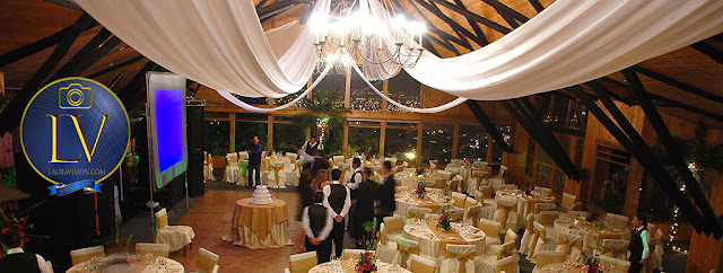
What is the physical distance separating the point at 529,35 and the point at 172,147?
6.02 metres

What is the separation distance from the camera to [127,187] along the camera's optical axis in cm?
934

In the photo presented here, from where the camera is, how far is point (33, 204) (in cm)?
649

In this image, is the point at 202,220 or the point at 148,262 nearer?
the point at 148,262

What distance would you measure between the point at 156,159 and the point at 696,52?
20.0ft

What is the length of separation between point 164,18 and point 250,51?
0.71 meters

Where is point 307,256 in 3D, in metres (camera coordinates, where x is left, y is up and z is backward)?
(0.62, -1.39, -5.46)

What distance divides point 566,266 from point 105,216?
6.81m

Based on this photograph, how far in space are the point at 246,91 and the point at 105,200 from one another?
15.6 feet

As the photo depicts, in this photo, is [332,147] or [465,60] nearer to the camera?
[465,60]

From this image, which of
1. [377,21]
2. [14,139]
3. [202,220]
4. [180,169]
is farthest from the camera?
[202,220]

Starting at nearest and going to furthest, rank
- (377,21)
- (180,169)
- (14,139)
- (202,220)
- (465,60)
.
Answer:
(465,60) < (377,21) < (14,139) < (180,169) < (202,220)

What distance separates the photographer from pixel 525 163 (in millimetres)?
13508

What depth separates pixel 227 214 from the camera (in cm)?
966

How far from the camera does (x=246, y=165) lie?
12.2 metres

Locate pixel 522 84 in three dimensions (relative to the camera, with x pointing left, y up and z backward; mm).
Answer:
(-940, 307, -2764)

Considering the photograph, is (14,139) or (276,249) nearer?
(14,139)

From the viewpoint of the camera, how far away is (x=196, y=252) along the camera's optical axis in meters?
7.59

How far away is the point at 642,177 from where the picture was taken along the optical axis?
9227mm

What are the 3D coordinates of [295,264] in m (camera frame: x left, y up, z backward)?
(0.75, -1.46, -5.39)

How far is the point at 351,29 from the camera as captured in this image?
5.04 meters

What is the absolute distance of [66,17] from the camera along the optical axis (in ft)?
16.2

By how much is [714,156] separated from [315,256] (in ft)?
21.4
